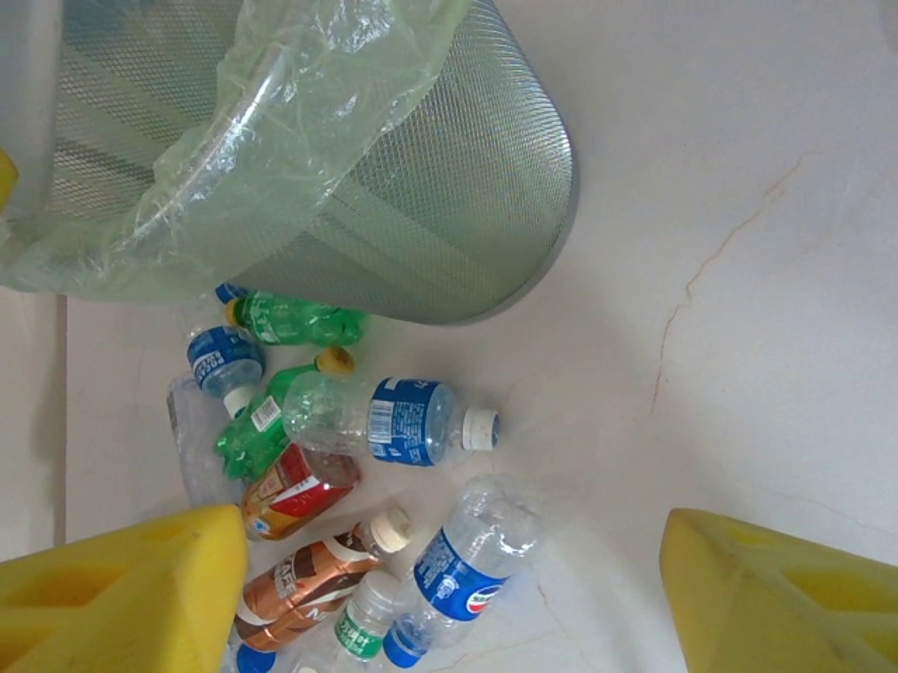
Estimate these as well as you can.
**Question:** In an image editor, if I drag the gripper horizontally until it overlaps the green bottle at pixel 298,320, which direction, right or left, do I drag?
**Answer:** left

**Question:** Imagine arms parked at each side of the frame. Which arm, right or left, would need to stretch less to reach the green bottle at pixel 298,320?
**Answer:** left

